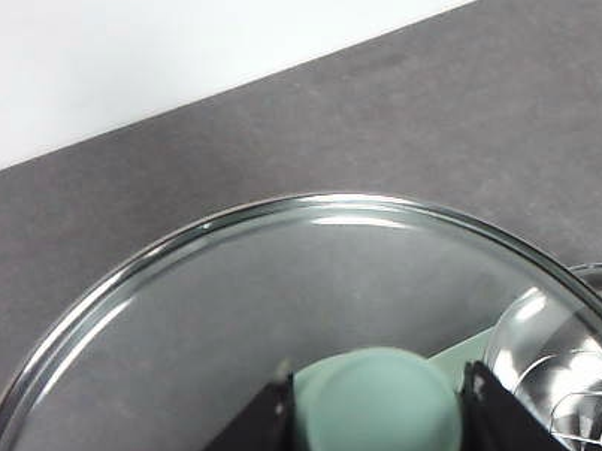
1. Compute the depth difference, the point at [41, 26] minus the point at [453, 315]. No need to be exact.
about 12 inches
2. Depth-wise, the point at [81, 448] or the point at [280, 5]: which comes first?
the point at [81, 448]
3. Please tell me the depth of the point at [432, 20] as seen from the camera. No need to be exact.
about 26 inches
